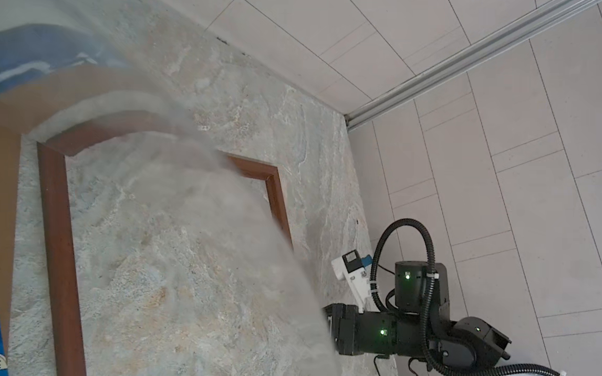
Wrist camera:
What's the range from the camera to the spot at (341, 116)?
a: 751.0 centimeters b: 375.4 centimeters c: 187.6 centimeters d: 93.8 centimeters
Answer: d
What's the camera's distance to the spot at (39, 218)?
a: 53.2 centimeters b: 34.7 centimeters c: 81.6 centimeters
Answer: b
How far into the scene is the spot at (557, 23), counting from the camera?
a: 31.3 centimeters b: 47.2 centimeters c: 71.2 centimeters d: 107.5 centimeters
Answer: c
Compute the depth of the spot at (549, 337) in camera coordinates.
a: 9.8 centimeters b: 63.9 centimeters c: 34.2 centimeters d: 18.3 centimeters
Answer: b
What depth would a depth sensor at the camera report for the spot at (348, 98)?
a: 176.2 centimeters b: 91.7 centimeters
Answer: b
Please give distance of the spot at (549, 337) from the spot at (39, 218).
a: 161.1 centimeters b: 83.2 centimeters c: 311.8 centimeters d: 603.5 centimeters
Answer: b
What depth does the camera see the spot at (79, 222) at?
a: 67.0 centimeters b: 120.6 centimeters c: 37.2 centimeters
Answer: c
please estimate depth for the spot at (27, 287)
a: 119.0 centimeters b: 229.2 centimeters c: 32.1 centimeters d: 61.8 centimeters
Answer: c
